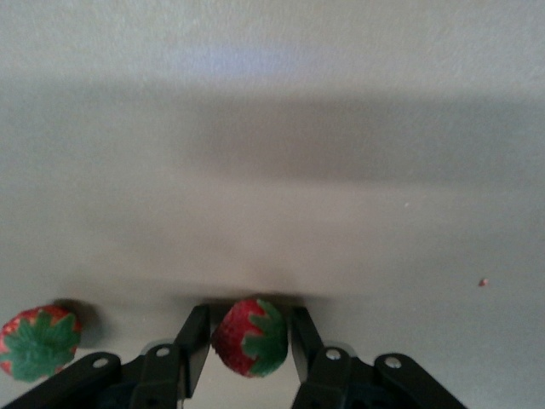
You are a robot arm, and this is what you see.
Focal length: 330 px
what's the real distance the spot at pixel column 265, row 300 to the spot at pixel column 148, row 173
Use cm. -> 7.5 centimetres.
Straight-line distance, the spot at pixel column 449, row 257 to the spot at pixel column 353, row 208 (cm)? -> 4.7 centimetres.
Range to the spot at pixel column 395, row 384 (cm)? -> 9.8 centimetres.
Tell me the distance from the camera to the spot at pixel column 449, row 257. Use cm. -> 13.9 centimetres.
